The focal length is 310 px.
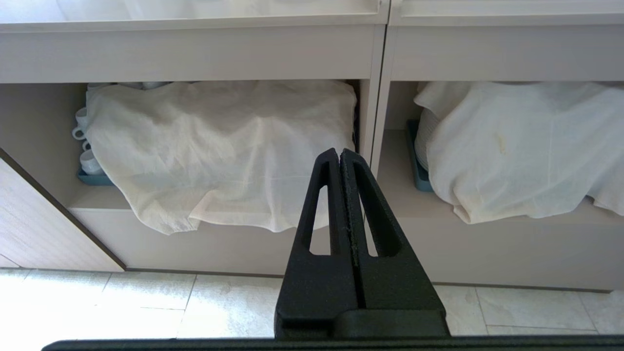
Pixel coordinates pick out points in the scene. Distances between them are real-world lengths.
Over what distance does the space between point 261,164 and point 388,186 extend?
1.144 feet

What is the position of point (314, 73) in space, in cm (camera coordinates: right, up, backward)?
(0.0, 16.5, -51.4)

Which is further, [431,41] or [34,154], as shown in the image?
[34,154]

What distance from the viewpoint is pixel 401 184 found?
86.6 centimetres

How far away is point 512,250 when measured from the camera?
885 millimetres

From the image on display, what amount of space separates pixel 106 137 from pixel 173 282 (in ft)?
1.879

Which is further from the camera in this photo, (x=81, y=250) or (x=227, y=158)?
(x=81, y=250)

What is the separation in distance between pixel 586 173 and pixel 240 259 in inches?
37.92

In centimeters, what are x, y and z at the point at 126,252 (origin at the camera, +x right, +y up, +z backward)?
(-62.6, -25.8, -104.9)

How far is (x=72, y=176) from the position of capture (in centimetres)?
89.2

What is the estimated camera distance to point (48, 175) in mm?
820

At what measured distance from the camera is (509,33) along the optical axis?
441 mm

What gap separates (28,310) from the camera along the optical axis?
1.101 m

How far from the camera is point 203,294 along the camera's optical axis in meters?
1.099

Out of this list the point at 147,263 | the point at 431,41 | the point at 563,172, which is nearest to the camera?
the point at 431,41

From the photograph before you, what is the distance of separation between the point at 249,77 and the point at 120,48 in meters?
0.206

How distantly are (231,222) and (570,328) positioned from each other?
1.062 metres

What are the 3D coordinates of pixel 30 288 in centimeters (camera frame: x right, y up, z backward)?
(-103.2, -41.3, -114.3)

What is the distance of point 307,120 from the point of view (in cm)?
75.9

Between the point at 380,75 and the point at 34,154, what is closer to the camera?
the point at 380,75

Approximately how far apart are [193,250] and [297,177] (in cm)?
46.5

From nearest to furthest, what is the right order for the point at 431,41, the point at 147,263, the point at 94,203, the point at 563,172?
the point at 431,41
the point at 563,172
the point at 94,203
the point at 147,263

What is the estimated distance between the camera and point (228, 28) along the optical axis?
1.520 ft
